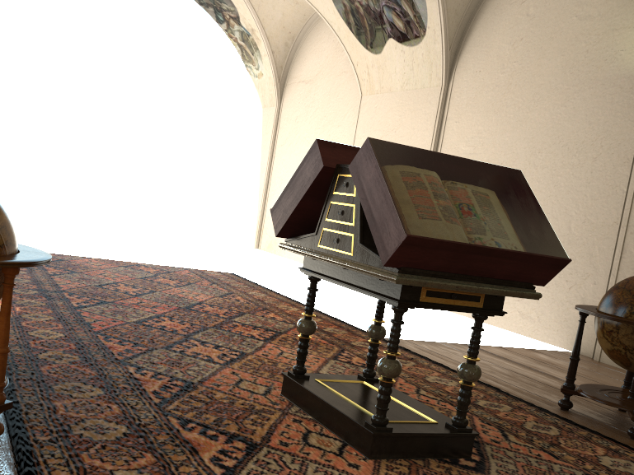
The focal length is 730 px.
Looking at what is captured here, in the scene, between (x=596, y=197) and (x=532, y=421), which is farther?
(x=596, y=197)

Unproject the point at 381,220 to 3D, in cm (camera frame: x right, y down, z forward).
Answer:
(37, -10, 428)

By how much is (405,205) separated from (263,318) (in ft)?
16.9

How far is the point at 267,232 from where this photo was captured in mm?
21029

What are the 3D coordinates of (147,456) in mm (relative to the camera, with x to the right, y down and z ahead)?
(-913, 1184, 3862)

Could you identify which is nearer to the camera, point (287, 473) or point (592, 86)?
point (287, 473)

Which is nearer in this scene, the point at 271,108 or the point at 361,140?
the point at 361,140

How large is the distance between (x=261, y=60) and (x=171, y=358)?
53.1 ft

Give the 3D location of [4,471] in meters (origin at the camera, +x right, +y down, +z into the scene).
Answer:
(-1.51, 1.13, 3.43)

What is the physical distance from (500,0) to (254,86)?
10449 mm

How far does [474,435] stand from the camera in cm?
477

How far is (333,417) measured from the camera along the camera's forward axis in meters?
4.87

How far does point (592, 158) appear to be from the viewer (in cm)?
1101

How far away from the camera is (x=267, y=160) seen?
70.2ft

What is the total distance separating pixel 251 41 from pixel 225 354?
51.9 feet

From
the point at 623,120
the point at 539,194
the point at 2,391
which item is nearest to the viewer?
the point at 2,391

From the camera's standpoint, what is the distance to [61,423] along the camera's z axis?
4135mm

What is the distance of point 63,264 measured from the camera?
10985 millimetres

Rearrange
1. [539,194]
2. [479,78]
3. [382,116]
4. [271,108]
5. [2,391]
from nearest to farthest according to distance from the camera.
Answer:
1. [2,391]
2. [539,194]
3. [479,78]
4. [382,116]
5. [271,108]

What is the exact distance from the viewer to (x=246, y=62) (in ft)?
72.4

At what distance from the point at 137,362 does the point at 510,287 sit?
3020 millimetres

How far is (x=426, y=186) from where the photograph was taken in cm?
445

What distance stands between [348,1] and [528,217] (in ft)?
40.0
